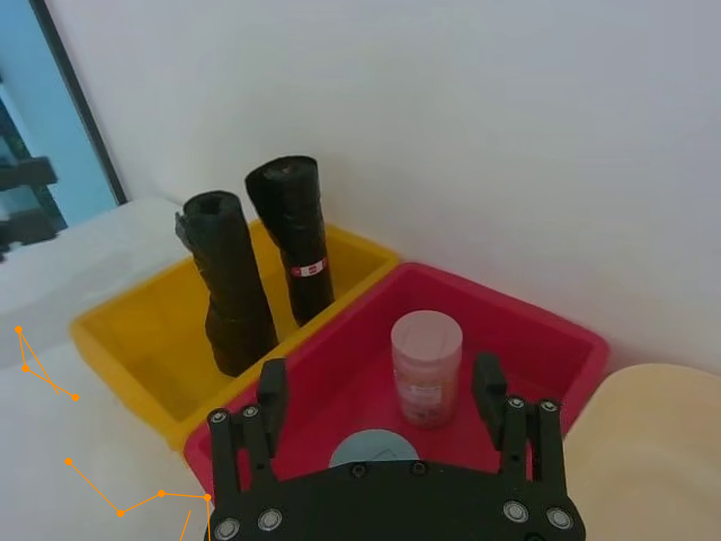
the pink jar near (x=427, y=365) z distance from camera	296mm
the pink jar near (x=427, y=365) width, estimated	45mm
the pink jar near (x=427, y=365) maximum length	88mm
